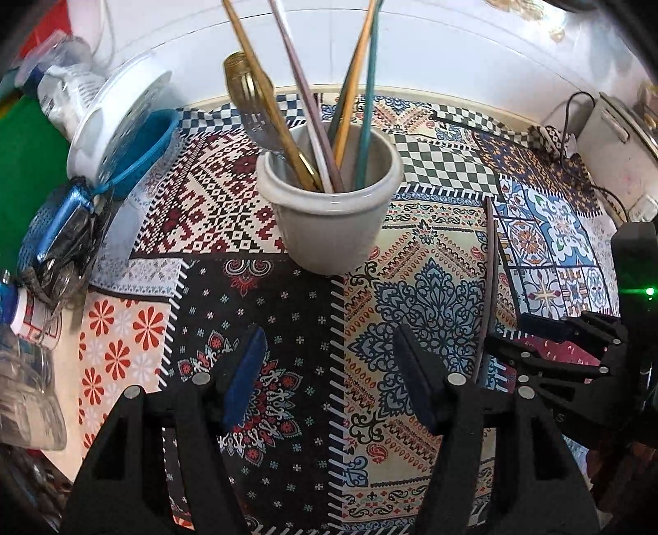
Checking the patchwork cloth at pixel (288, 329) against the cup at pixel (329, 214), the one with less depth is the cup.
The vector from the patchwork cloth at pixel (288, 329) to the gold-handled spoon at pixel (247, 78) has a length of 17.6 cm.
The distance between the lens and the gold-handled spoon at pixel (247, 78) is 11.7 cm.
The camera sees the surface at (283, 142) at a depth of 14.4 cm.
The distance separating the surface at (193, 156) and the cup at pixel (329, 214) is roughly 28.1 cm.
